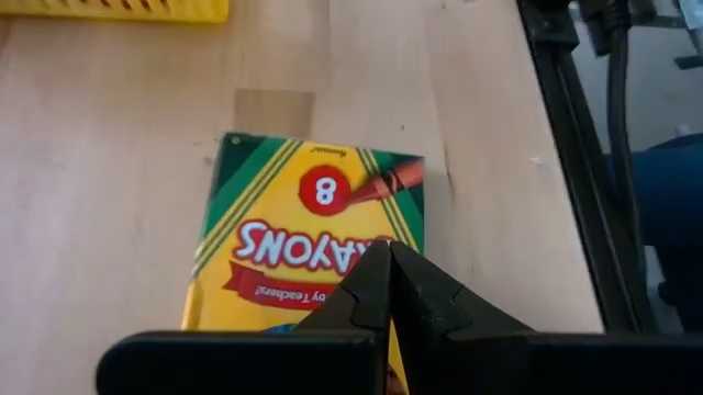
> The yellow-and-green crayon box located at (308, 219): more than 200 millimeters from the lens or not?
no
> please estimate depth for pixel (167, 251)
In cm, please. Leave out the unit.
11.6
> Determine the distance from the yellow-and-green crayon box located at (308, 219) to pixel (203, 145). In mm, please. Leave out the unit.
52
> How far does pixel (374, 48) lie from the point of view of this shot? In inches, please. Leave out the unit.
6.3
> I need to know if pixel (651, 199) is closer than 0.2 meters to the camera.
no
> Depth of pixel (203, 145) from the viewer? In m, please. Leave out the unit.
0.131
